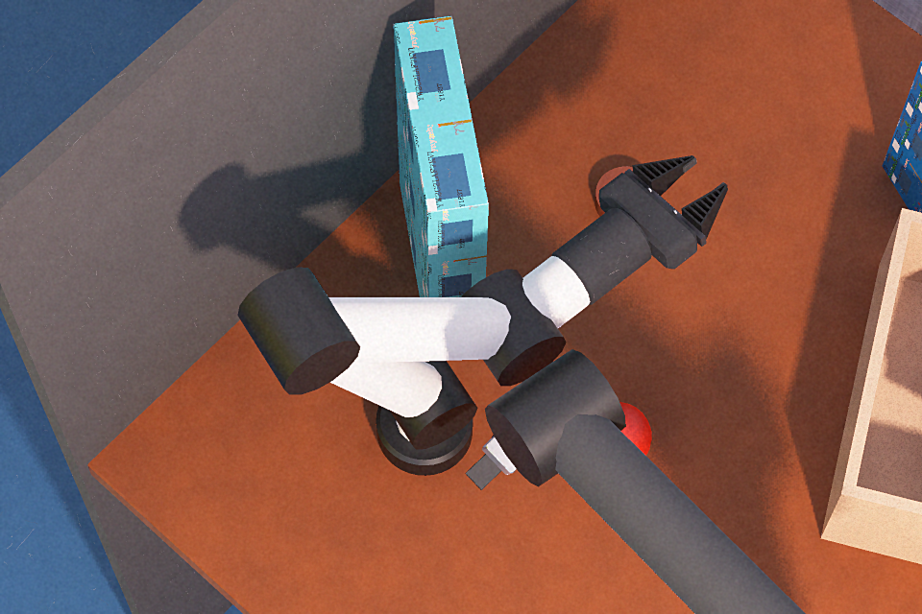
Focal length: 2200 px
| the spot at pixel (682, 588) camera distance | 1.64 m |
| the box @ (439, 160) depth value | 1.91 m |
| the spot at pixel (918, 548) distance from viewpoint | 2.04 m |
| distance from the box @ (439, 160) to the spot at pixel (875, 310) | 0.48 m |
| camera-nearest of the spot at pixel (159, 48) and the spot at pixel (206, 318) | The spot at pixel (159, 48) |
| the spot at pixel (590, 141) / the spot at pixel (206, 318) distance | 0.45 m |
| the spot at pixel (682, 588)–the spot at pixel (159, 48) distance | 0.58 m |
| the spot at pixel (860, 531) z-depth | 2.04 m |
